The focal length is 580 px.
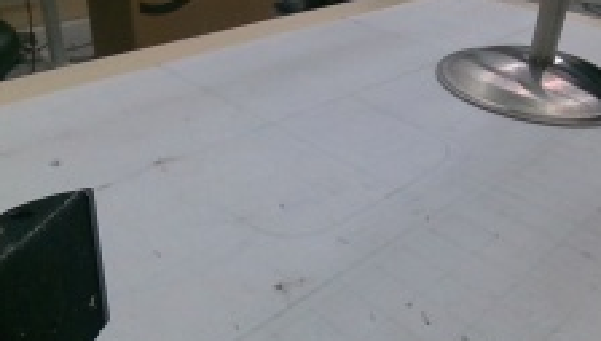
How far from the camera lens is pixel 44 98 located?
0.41m

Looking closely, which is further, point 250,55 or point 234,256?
point 250,55

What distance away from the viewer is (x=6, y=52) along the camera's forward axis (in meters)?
1.08

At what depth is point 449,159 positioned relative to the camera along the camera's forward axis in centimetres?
35.0

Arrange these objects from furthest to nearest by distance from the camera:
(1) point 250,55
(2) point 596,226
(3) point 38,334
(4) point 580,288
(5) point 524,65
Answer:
(1) point 250,55 > (5) point 524,65 > (2) point 596,226 > (4) point 580,288 > (3) point 38,334

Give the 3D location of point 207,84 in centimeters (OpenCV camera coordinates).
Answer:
(-6.9, -6.4, 44.1)

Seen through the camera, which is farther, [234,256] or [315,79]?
[315,79]

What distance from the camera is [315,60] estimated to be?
0.50 m

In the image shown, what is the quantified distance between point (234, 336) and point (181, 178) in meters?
0.12

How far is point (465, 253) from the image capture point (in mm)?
268

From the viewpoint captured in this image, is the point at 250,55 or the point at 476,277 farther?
the point at 250,55

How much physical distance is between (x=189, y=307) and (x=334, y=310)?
5.7 centimetres

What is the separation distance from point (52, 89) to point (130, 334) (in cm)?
26.0

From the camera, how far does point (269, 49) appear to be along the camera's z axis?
0.52 m

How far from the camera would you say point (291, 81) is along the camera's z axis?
453 mm

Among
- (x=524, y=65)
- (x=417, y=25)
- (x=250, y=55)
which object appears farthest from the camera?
(x=417, y=25)

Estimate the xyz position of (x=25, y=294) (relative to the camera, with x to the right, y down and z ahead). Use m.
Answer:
(-0.035, 0.016, 0.076)

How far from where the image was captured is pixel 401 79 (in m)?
0.47

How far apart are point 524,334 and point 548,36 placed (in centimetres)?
29.7

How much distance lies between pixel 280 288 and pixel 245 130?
0.15 meters

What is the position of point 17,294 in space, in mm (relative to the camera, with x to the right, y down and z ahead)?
(-36, 16, 74)

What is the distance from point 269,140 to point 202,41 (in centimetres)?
20.9

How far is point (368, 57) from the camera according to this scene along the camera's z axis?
1.683 feet
